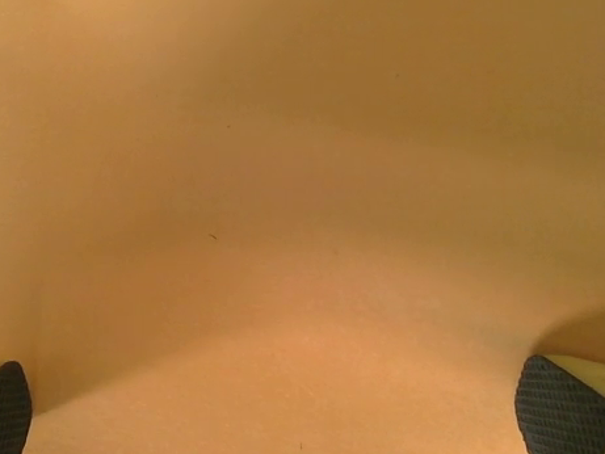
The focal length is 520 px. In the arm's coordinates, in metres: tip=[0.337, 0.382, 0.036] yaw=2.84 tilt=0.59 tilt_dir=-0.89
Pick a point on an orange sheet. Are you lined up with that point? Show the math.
Orange sheet: pixel (277, 152)
Going straight down, the gripper lands at: (302, 356)
Error right in the picture ~ -0.005 m
Error up in the picture ~ 0.042 m
Picture right, in the arm's axes = (cos(yaw), sin(yaw)) = (cos(2.84), sin(2.84)) = (-0.955, 0.297)
Picture up, in the arm's axes = (-sin(yaw), cos(yaw)) = (-0.297, -0.955)
Move = error right * picture right + error up * picture up = -0.005 * (-0.955, 0.297) + 0.042 * (-0.297, -0.955) = (-0.008, -0.042) m
Goal = tip + move = (0.337, 0.382) + (-0.008, -0.042) = (0.329, 0.340) m
Length of the move = sqrt((-0.008)**2 + (-0.042)**2) = 0.043 m
Lined up (within 0.02 m)? 0.043 >= 0.02, so no
